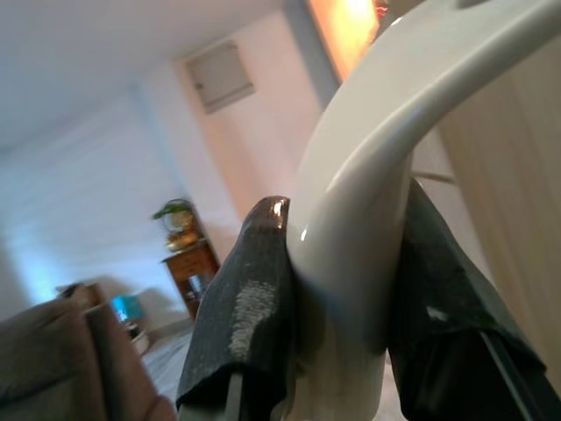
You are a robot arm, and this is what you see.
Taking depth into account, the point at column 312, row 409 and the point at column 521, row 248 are 977 mm apart.
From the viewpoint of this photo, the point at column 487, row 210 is 856 mm away.
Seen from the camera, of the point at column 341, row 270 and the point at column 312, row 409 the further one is the point at column 312, row 409.
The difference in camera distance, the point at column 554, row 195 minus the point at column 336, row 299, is 768 mm.
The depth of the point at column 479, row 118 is 830 mm.
